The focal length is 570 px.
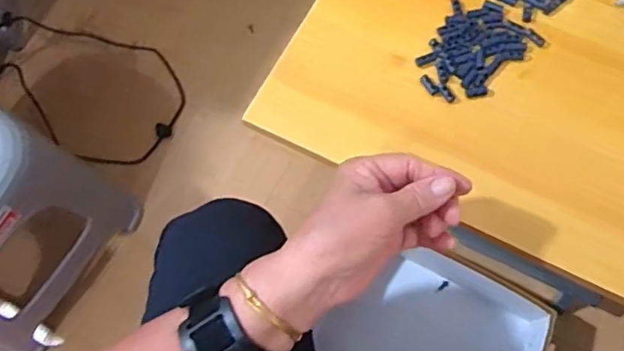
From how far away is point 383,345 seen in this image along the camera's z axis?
33.51 inches

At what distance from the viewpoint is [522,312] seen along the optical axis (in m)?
0.828

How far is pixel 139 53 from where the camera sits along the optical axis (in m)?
1.016

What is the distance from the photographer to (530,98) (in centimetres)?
46.0

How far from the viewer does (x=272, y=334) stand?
33.5cm

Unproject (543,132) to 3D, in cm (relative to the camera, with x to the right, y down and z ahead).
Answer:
(18.8, -3.6, 45.8)

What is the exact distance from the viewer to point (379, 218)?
1.067 feet

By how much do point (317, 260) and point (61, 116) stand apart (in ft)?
2.550

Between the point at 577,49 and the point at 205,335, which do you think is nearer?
the point at 205,335

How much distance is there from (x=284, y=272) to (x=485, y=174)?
215 millimetres

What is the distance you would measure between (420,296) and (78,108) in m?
0.641

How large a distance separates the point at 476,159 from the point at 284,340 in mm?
220

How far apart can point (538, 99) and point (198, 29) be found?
31.00 inches

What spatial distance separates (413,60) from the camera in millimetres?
469

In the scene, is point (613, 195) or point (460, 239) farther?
point (460, 239)

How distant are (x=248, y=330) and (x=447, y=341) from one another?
0.591 m

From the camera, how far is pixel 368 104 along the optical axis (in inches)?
18.31

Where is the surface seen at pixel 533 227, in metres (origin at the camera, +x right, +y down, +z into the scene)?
(0.164, 0.038, 0.419)

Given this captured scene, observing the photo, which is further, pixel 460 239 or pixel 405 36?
pixel 460 239

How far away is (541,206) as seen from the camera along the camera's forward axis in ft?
1.501

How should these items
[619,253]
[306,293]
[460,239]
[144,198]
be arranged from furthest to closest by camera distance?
[144,198]
[460,239]
[619,253]
[306,293]

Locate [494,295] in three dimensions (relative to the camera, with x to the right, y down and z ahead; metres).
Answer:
(0.268, 0.174, 0.841)

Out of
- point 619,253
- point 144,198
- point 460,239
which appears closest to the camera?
point 619,253
